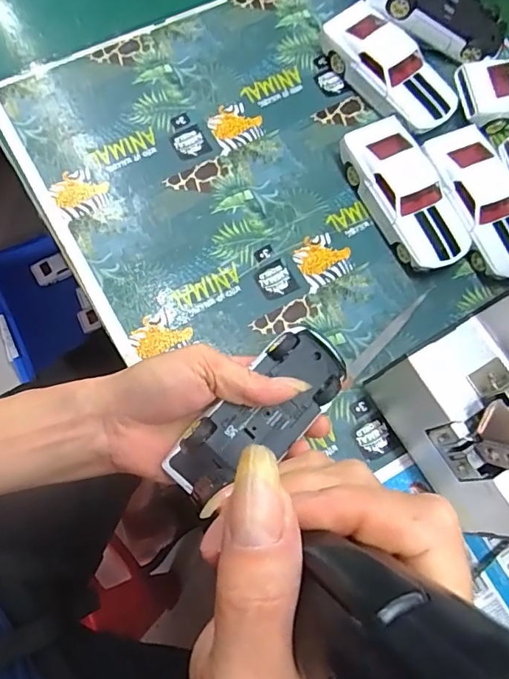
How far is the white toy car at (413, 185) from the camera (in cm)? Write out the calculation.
Endpoints: (361, 127), (451, 265)
Actual span ≈ 13.0 cm
Span in the image = √((451 − 361)² + (265 − 127)²) = 165 px
Focal length ≈ 500 px
Depth = focal length × actual span ÷ span in the image = 500 × 13.0 ÷ 165 = 39.4 cm
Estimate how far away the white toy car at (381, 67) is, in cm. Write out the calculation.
Endpoints: (334, 16), (443, 124)
Actual span ≈ 13.0 cm
Span in the image = √((443 − 334)² + (124 − 16)²) = 153 px
Depth = focal length × actual span ÷ span in the image = 500 × 13.0 ÷ 153 = 42.5 cm
